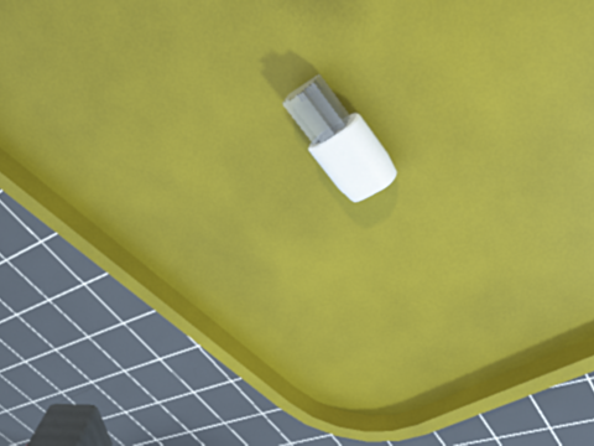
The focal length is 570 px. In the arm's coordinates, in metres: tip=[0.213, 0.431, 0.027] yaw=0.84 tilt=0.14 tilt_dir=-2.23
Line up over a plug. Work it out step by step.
Plug: at (340, 140)
Where the gripper would land: (420, 176)
Gap right in the picture ≈ -0.022 m
Gap up in the picture ≈ 0.017 m
Picture right, in the arm's axes = (cos(yaw), sin(yaw)) = (cos(0.84), sin(0.84)) = (0.667, 0.745)
Picture up, in the arm's axes = (-sin(yaw), cos(yaw)) = (-0.745, 0.667)
Move = gap right × picture right + gap up × picture up = -0.022 × (0.667, 0.745) + 0.017 × (-0.745, 0.667) = (-0.027, -0.005) m
Target = tip + move = (0.213, 0.431) + (-0.027, -0.005) = (0.186, 0.426) m
Distance to move = √((-0.027)² + (-0.005)²) = 0.027 m
Lined up already (within 0.02 m)? 0.027 ≥ 0.02, so no
